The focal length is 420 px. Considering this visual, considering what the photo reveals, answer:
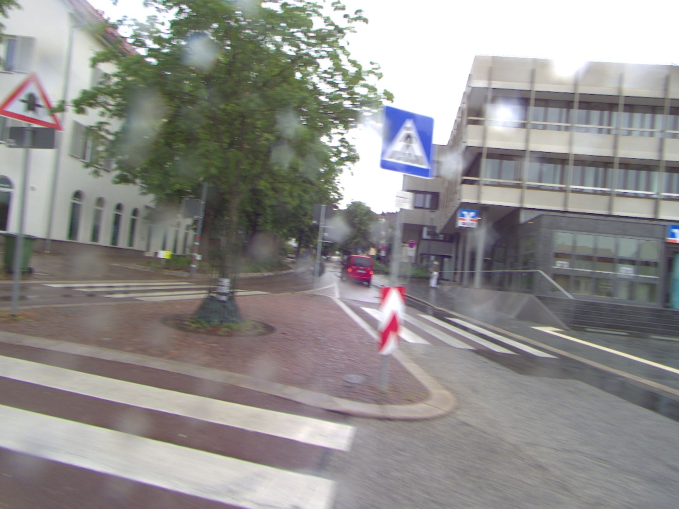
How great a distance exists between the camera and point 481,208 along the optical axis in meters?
26.3

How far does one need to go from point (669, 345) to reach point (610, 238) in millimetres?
8467

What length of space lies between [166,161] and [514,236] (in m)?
22.5

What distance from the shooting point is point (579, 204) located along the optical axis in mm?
23807

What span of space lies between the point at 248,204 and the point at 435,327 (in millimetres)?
6370

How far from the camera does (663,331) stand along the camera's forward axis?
43.3 ft

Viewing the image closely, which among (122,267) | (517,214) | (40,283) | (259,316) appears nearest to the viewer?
(259,316)

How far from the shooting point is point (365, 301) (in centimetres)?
1700

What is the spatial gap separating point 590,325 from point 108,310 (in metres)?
13.9

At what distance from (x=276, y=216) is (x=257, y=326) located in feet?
67.8

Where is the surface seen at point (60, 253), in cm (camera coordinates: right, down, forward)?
(-1297, -1, 2025)

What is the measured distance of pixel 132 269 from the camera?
58.3 ft

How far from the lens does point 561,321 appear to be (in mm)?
13677

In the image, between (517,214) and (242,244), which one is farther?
(517,214)

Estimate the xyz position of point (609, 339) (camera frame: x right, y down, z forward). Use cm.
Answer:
(871, 263, 1299)

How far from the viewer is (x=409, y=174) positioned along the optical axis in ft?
16.3

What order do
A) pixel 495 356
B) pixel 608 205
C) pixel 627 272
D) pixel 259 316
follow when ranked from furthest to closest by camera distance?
1. pixel 608 205
2. pixel 627 272
3. pixel 259 316
4. pixel 495 356

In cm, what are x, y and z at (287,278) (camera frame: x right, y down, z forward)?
(-322, 143, 2606)

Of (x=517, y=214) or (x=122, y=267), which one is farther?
(x=517, y=214)

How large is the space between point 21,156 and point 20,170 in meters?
0.59

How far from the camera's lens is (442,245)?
1789 inches

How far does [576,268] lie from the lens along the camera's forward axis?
20033 millimetres

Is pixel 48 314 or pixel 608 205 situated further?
pixel 608 205
